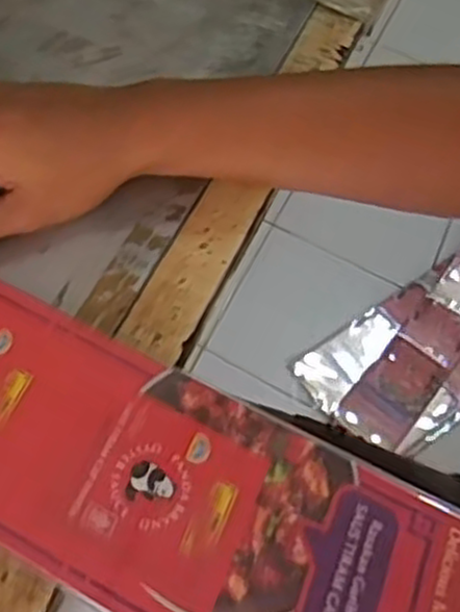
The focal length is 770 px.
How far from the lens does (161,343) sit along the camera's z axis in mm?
403

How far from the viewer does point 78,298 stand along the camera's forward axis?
40.2 centimetres

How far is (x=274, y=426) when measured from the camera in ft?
1.240

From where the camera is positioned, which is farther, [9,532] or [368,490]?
[368,490]

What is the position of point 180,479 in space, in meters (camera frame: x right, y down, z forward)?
(-0.024, 0.075, 0.364)

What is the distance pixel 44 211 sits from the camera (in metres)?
0.396

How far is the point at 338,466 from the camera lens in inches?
14.82

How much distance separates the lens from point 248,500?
364mm

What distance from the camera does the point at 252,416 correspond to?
379mm

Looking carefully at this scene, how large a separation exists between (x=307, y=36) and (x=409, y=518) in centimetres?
31.3

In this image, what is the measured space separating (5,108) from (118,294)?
11.2 cm

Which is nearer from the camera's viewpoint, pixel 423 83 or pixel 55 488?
pixel 55 488

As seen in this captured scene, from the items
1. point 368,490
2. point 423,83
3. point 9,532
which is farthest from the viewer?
point 423,83

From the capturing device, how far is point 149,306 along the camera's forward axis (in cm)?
40.5

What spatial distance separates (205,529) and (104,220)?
0.168 meters

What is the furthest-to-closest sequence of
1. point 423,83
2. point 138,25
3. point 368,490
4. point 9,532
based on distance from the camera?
point 138,25 → point 423,83 → point 368,490 → point 9,532

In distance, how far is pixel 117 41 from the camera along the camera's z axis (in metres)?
0.489

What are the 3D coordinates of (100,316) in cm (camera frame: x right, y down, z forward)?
(-6.7, 0.4, 39.3)

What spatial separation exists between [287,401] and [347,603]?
3.370 feet

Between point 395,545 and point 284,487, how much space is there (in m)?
0.051

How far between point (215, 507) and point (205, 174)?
6.80 inches

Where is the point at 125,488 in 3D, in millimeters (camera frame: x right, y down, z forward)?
(-48, 79, 359)
